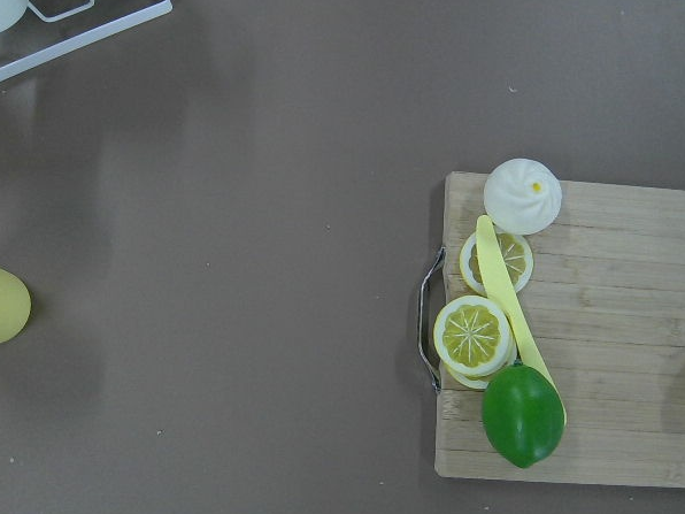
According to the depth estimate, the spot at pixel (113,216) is 42.4 cm from the camera.
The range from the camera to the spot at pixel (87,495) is 39.1 cm.
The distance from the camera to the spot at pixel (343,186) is 44.2 cm.
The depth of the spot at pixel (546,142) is 46.1 cm.
